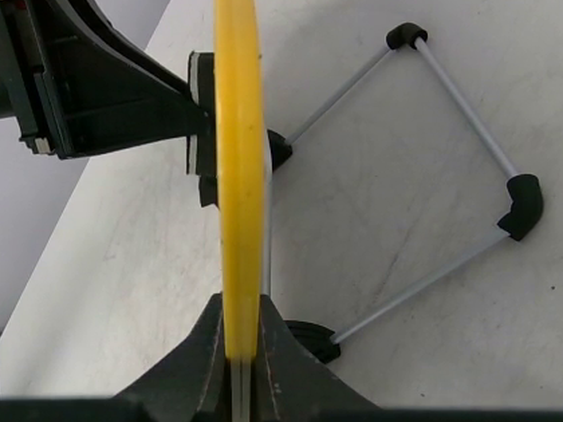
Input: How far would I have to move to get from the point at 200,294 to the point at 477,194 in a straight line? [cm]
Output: 20.4 cm
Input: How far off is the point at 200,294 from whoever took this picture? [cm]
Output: 36.1 cm
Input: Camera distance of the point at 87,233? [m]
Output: 0.608 m
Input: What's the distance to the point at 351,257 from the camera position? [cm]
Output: 26.6 cm
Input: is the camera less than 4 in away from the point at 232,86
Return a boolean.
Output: True
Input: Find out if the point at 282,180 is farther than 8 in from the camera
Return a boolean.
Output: True
